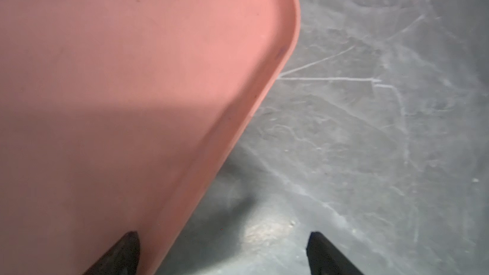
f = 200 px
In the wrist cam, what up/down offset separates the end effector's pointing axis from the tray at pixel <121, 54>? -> 7.5 centimetres up.
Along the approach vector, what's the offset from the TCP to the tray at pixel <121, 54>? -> 4.1 centimetres or so.
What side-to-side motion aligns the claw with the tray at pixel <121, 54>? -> From here, 4.9 centimetres left.
